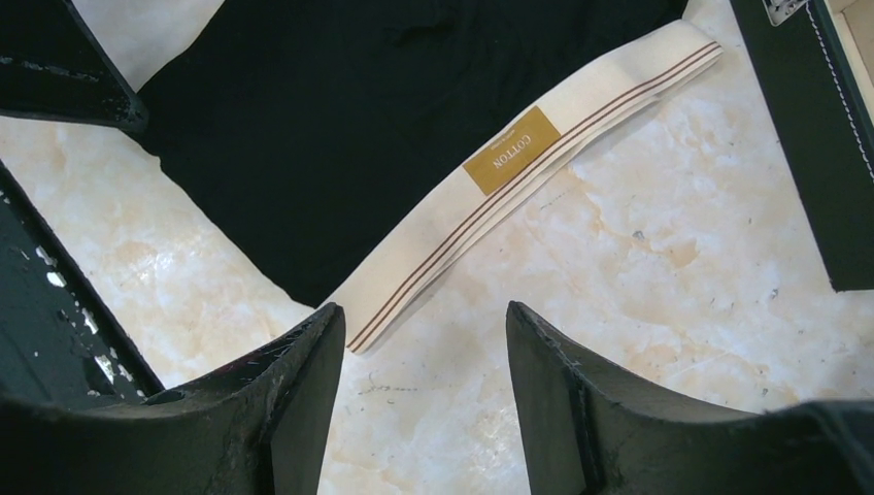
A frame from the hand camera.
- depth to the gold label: 260 mm
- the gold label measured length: 55 mm
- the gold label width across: 24 mm
